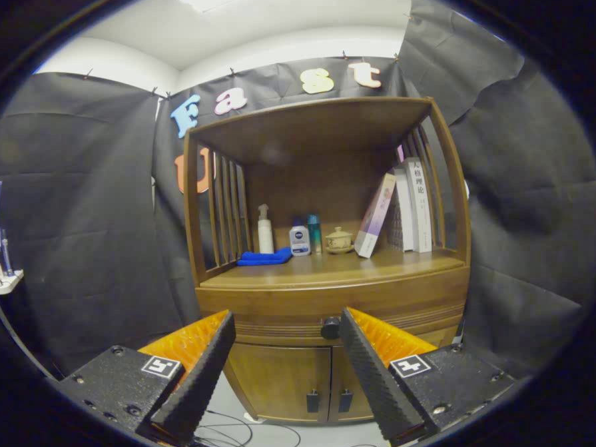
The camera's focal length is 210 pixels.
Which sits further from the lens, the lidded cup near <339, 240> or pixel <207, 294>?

the lidded cup near <339, 240>

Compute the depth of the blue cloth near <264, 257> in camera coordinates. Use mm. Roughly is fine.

567 mm

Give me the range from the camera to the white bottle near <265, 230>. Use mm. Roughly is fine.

675 mm

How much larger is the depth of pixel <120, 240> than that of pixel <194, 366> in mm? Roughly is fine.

717 mm

